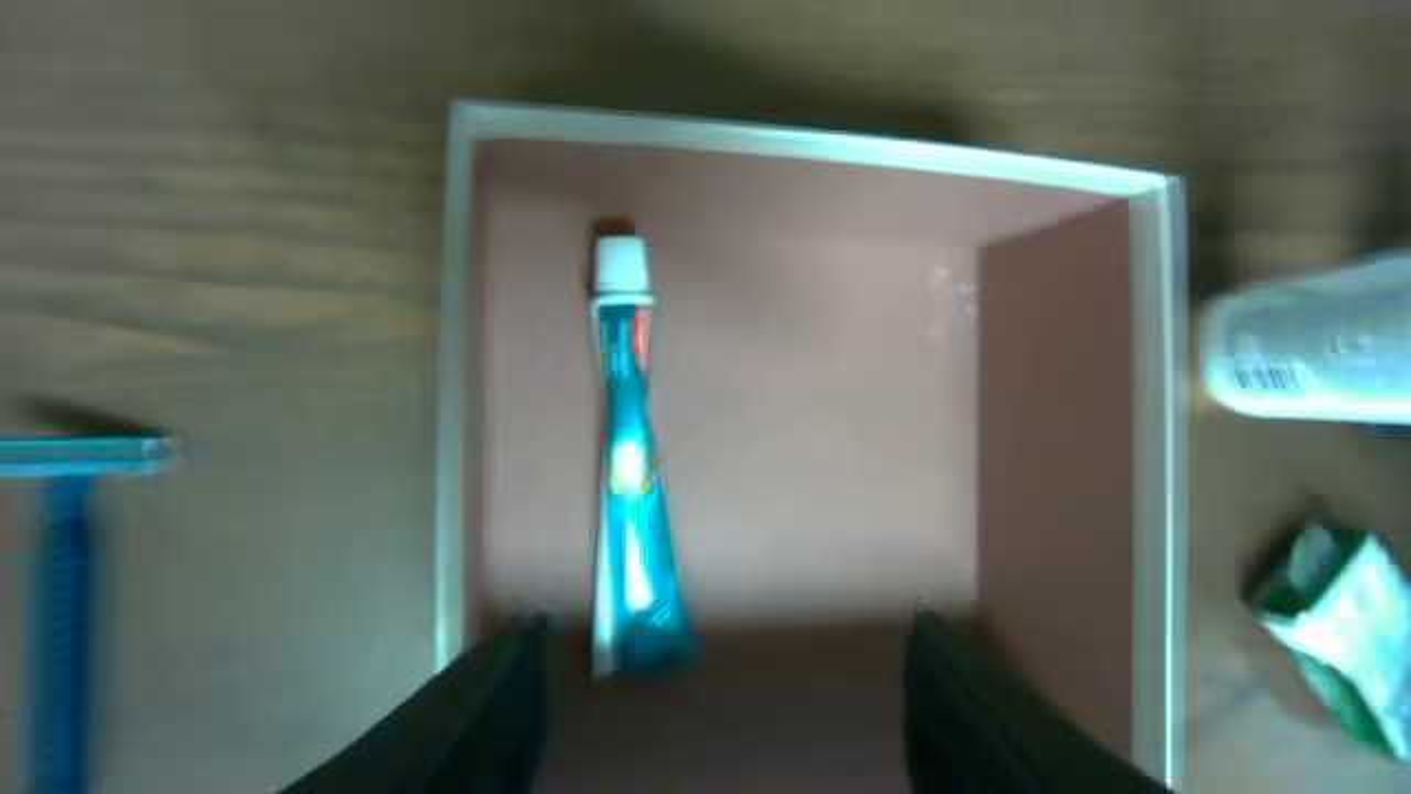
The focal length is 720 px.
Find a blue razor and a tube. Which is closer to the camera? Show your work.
Blue razor: at (65, 550), depth ~ 21.9 cm
Tube: at (625, 508), depth ~ 25.0 cm
Comparison: 21.9 < 25.0
Answer: blue razor
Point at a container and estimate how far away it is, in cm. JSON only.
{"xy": [816, 144], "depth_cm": 18.2}
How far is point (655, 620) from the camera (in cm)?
25.7
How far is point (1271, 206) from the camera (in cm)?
33.2
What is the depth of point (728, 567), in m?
0.267
